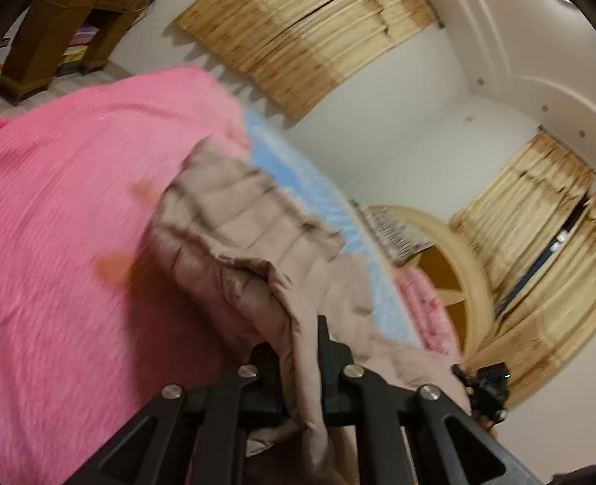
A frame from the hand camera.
Measured in 3D, the distance from point x=399, y=392 to point x=134, y=329 is 19.0 centimeters.
Point x=276, y=56 appears at a camera distance of 162.9 centimeters.
The distance separating point x=422, y=99 and point x=443, y=117 is roughly 30.7 centimeters.
